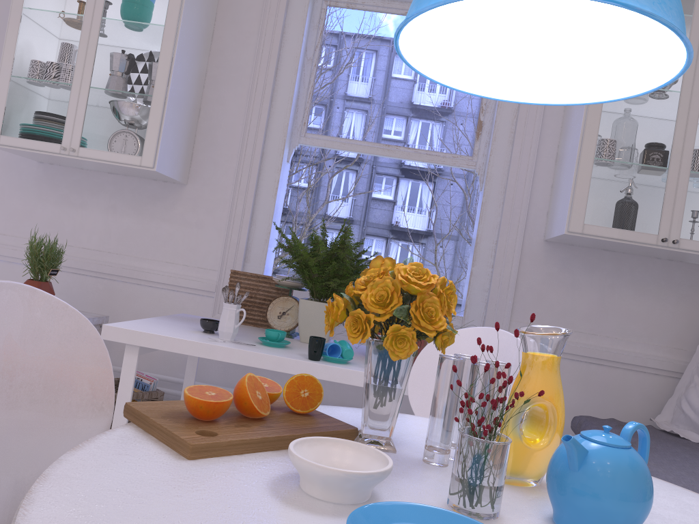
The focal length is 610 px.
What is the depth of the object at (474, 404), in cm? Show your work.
Endpoints: (459, 354), (441, 466)
Real size ~ 19.9 cm
Apparent size = sqrt((459 - 441)**2 + (466 - 354)**2) = 113 px
Distance from the camera = focal length * real size / apparent size = 610 * 19.9 / 113 = 107.4 cm
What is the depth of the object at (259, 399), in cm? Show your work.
Endpoints: (183, 399), (322, 393)
Real size ~ 25.0 cm
Apparent size = sqrt((322 - 183)**2 + (399 - 393)**2) = 139 px
Distance from the camera = focal length * real size / apparent size = 610 * 25.0 / 139 = 109.7 cm
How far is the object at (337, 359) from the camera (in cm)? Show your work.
Endpoints: (321, 357), (348, 362)
Real size ~ 9.3 cm
Apparent size = sqrt((348 - 321)**2 + (362 - 357)**2) = 27 px
Distance from the camera = focal length * real size / apparent size = 610 * 9.3 / 27 = 210.1 cm
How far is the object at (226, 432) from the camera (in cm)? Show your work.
Endpoints: (144, 431), (357, 428)
Real size ~ 37.2 cm
Apparent size = sqrt((357 - 144)**2 + (431 - 428)**2) = 213 px
Distance from the camera = focal length * real size / apparent size = 610 * 37.2 / 213 = 106.5 cm
